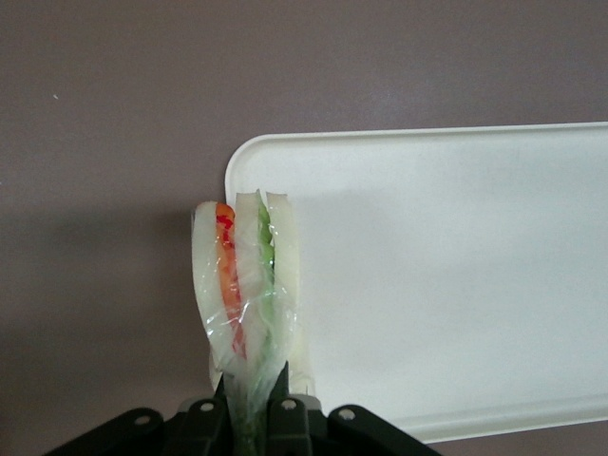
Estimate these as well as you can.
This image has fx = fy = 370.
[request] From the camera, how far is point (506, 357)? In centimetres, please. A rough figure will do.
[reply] 33 centimetres
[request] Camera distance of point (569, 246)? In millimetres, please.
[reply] 315 millimetres
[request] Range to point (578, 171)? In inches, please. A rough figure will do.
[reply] 12 inches
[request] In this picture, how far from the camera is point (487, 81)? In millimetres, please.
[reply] 285 millimetres
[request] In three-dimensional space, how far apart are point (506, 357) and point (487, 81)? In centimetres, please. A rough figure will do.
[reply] 24 centimetres
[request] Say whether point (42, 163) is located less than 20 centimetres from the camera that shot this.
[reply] No
